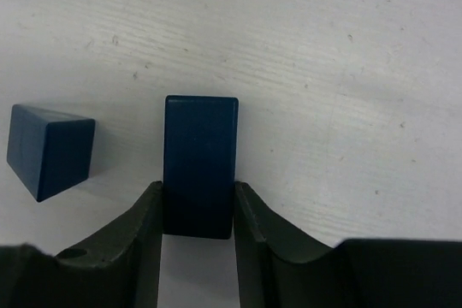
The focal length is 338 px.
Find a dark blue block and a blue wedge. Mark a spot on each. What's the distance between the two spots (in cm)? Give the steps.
Dark blue block: pixel (201, 148), depth ≈ 13.9 cm
Blue wedge: pixel (52, 148), depth ≈ 13.1 cm
Offset in the image plane ≈ 5.8 cm
Depth offset = 13.9 − 13.1 = 0.8 cm
Total distance = √(offset in the image plane² + depth offset²) = √(5.8² + 0.8²) = 5.9 cm
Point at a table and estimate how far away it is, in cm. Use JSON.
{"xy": [335, 62], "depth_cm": 13.6}
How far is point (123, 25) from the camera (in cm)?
14.0
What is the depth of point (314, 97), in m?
0.138
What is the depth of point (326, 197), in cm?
14.3
